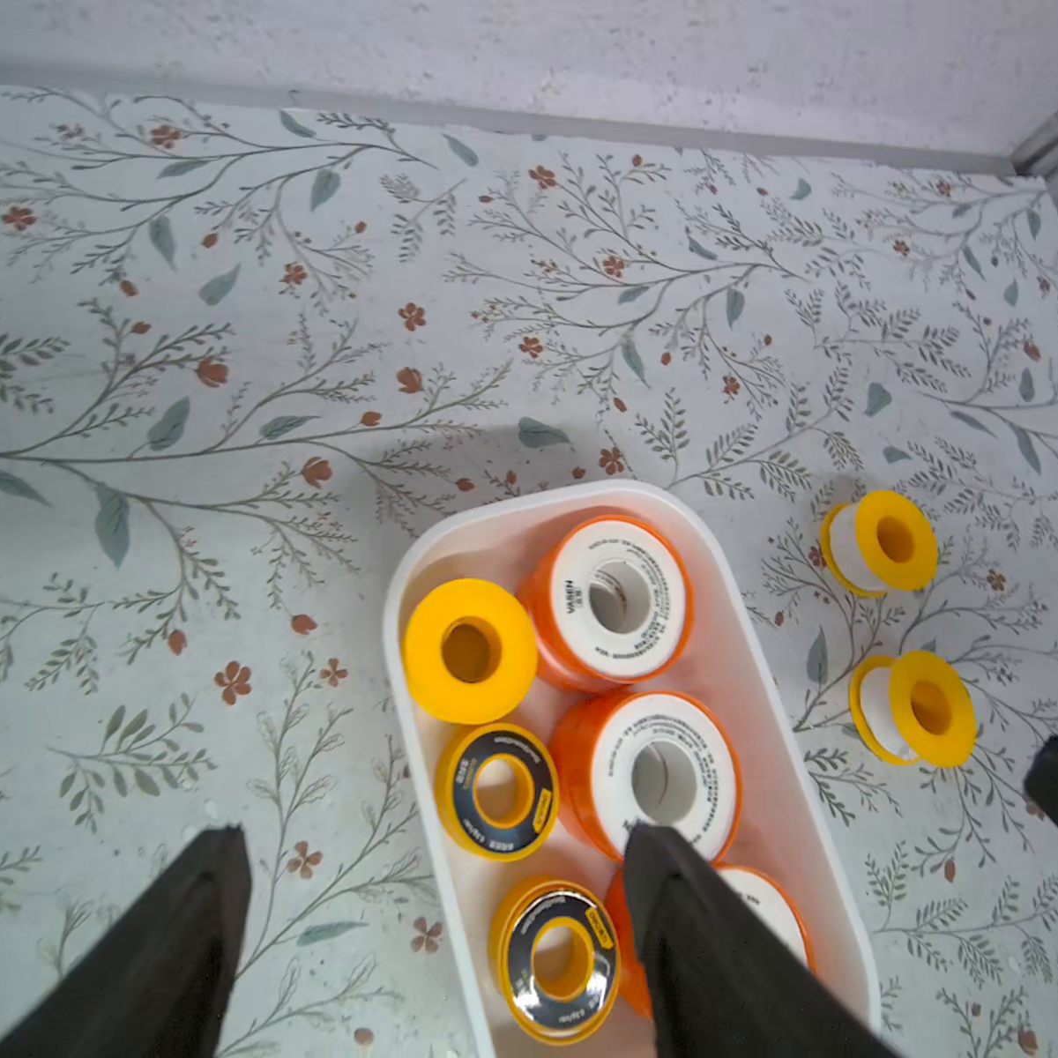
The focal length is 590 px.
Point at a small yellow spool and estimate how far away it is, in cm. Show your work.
Pixel: (912, 703)
Opposite edges: (851, 708), (972, 708)
Span in the image = 972 - 851 = 121 px
True span: about 6.5 cm
Distance from the camera = focal length * true span / span in the image = 590 * 6.5 / 121 = 31.7 cm
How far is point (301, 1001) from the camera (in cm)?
25.0
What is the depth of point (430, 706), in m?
0.251
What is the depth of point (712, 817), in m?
0.258
